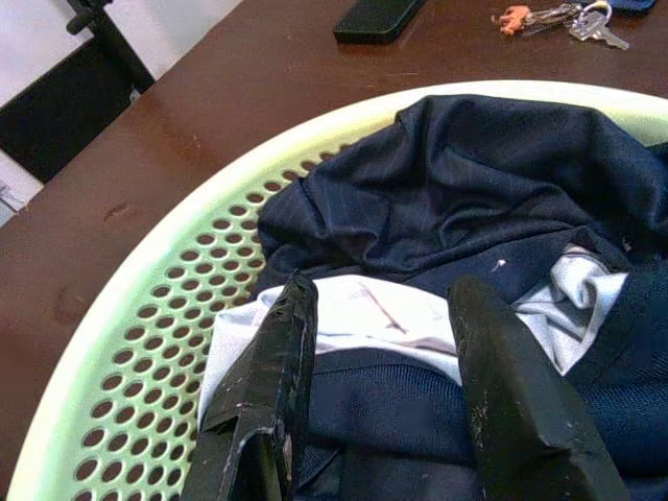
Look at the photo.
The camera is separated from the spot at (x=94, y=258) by 371 mm.
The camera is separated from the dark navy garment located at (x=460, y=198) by 194 mm.
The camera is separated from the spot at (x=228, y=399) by 67 mm.
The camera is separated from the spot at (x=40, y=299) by 368 mm.
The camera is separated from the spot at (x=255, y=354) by 74 mm.
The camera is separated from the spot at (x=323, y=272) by 216 mm.
